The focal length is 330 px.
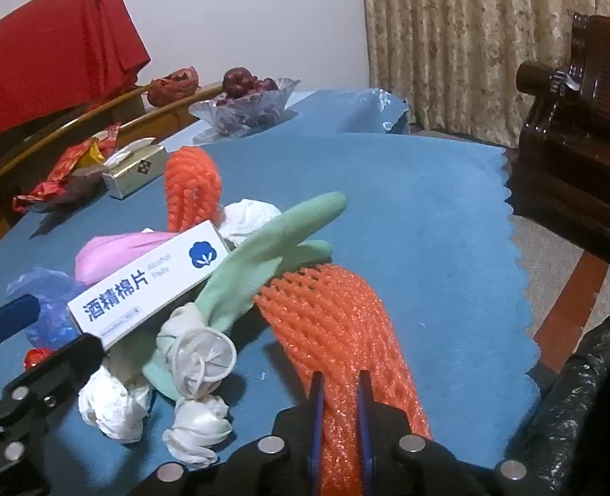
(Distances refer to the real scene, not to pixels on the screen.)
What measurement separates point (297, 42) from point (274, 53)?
0.197 meters

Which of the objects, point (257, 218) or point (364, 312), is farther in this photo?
point (257, 218)

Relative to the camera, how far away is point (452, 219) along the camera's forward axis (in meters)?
0.293

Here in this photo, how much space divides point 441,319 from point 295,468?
16.4 cm

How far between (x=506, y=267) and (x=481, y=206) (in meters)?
0.099

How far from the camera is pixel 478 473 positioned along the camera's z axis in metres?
0.058

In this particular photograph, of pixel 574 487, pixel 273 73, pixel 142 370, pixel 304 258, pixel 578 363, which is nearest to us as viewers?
pixel 574 487

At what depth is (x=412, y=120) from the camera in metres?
2.253

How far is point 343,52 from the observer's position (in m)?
2.143

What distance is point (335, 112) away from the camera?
0.742 meters

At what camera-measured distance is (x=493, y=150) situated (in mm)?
388

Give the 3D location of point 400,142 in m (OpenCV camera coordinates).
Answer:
(0.131, -0.155, 0.443)

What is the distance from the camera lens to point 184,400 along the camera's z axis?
15.4 cm

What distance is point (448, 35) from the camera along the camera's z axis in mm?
1691

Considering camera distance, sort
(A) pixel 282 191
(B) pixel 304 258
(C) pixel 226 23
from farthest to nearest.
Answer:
(C) pixel 226 23
(A) pixel 282 191
(B) pixel 304 258

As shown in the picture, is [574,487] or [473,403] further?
[473,403]

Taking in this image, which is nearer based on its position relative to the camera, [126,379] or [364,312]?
[364,312]

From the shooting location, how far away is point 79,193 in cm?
58.3

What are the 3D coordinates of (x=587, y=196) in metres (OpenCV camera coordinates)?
(0.960, -0.227, 0.823)

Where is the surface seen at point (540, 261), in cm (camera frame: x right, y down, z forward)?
(77.8, 1.8, 89.9)

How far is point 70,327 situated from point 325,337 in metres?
0.174

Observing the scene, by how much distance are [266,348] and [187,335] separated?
2.61 inches

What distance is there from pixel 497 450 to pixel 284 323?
12.7cm
